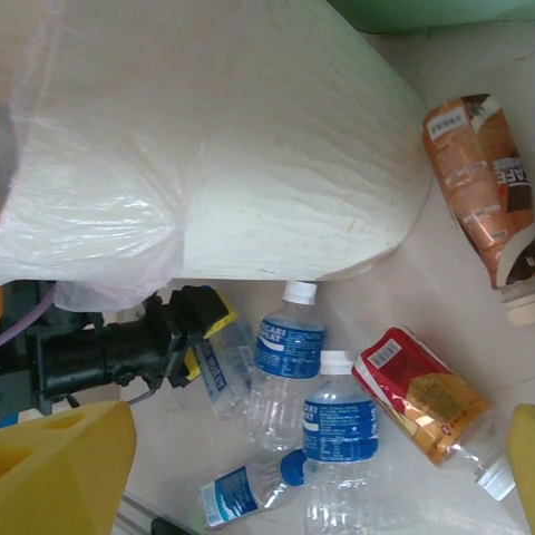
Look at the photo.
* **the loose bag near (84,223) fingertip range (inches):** 5.8
